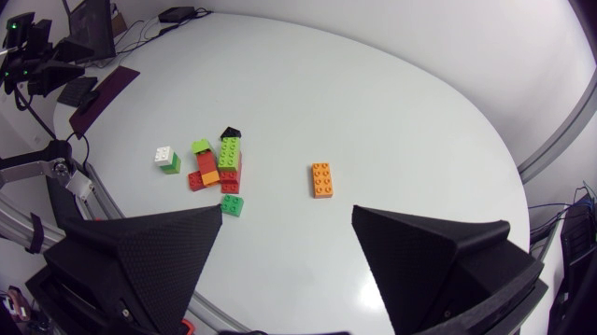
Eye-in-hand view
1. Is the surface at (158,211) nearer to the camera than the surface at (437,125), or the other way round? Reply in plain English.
Between the surface at (437,125) and the surface at (158,211), the one that comes first in depth is the surface at (158,211).
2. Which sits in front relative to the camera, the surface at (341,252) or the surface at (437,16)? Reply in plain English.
Between the surface at (341,252) and the surface at (437,16), the one closer to the camera is the surface at (341,252).
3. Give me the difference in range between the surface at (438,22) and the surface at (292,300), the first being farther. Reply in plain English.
The surface at (438,22) sits deeper in the scene than the surface at (292,300), by 16.5 cm.
